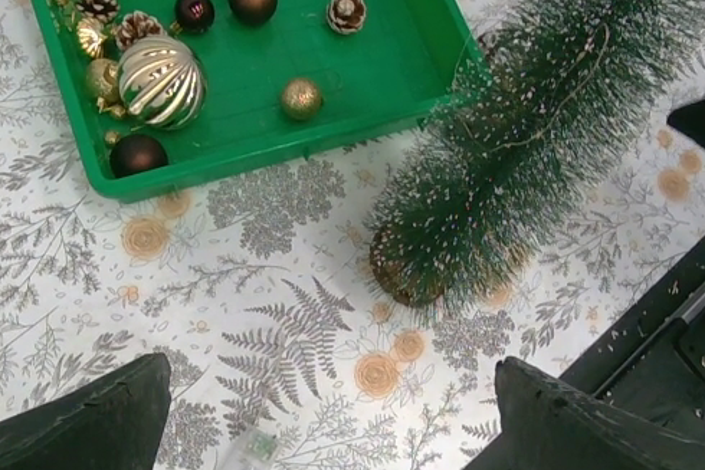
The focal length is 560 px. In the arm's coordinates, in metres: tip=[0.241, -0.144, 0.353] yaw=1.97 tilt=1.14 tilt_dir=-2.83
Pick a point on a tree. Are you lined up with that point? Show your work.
Tree: pixel (521, 130)
Spot straight below the gripper: (253, 419)
Gap right in the picture ≈ 0.119 m
Gap up in the picture ≈ 0.142 m
Picture right, in the arm's axes = (cos(yaw), sin(yaw)) = (cos(1.97), sin(1.97)) = (-0.389, 0.921)
Picture up, in the arm's axes = (-sin(yaw), cos(yaw)) = (-0.921, -0.389)
Move = gap right × picture right + gap up × picture up = 0.119 × (-0.389, 0.921) + 0.142 × (-0.921, -0.389) = (-0.177, 0.054) m
Goal = tip + move = (0.241, -0.144) + (-0.177, 0.054) = (0.064, -0.090) m
Length of the move = √((-0.177)² + 0.054²) = 0.185 m
Lined up (within 0.02 m)? 0.185 ≥ 0.02, so no
